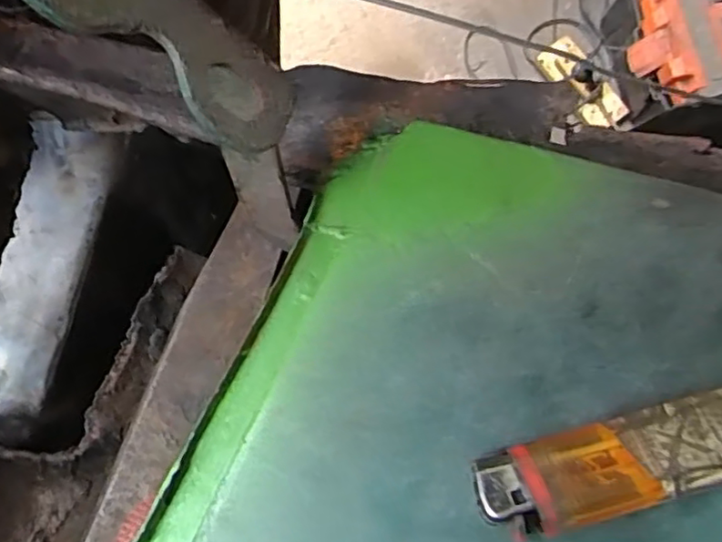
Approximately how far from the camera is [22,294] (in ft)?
0.979

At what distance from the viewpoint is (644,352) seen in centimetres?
19.6

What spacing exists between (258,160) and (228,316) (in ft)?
0.442

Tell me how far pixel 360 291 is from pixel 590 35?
52.80 inches

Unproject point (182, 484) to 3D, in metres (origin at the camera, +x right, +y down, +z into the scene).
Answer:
(-0.060, 0.072, 0.208)

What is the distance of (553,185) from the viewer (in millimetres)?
216

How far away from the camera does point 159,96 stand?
0.261 meters

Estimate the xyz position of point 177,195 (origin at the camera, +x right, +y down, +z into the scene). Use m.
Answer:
(-0.117, -0.048, 0.399)

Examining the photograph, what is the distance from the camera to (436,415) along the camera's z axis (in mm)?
189

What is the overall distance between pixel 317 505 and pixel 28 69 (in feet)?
0.694

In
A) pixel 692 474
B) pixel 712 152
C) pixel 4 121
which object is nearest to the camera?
pixel 692 474

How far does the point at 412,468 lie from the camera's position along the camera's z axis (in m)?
0.184

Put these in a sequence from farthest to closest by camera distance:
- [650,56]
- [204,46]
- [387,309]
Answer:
[650,56]
[387,309]
[204,46]

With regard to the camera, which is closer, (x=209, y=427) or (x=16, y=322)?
(x=209, y=427)

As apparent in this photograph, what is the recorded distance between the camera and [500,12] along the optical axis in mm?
1395

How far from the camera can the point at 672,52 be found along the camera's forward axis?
117.1 cm

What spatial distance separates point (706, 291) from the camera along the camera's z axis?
0.205 metres

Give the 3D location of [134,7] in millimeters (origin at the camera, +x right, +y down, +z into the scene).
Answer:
(-49, -57, 135)

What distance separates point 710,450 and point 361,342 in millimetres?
97

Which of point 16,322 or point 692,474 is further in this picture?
point 16,322

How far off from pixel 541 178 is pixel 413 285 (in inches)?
2.26

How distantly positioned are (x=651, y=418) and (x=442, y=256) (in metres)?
0.074

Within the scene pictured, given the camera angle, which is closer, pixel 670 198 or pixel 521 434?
pixel 521 434
